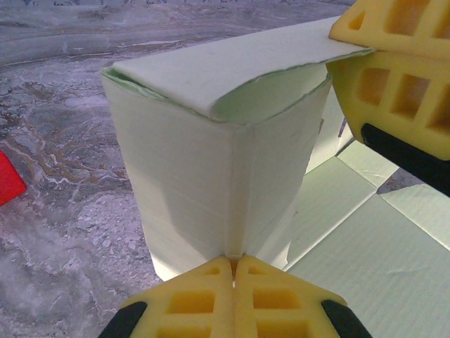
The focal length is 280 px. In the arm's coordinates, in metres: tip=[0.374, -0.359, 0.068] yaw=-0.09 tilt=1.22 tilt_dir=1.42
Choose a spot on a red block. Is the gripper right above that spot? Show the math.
Red block: pixel (13, 186)
Going straight down, the gripper lands at: (232, 273)
Offset right in the image: about -0.112 m
Offset up in the image: about 0.054 m
Image right, in the arm's axes = (cos(yaw), sin(yaw)) = (cos(-0.09), sin(-0.09)) = (0.996, -0.090)
Image up, in the arm's axes = (-sin(yaw), cos(yaw)) = (0.090, 0.996)
Move = offset right * image right + offset up * image up = -0.112 * (0.996, -0.090) + 0.054 * (0.090, 0.996) = (-0.107, 0.064) m
Goal = tip + move = (0.374, -0.359) + (-0.107, 0.064) = (0.267, -0.295) m
Distance to move = sqrt((-0.107)^2 + 0.064^2) = 0.125 m
Lined up (within 0.02 m)? 0.125 >= 0.02, so no
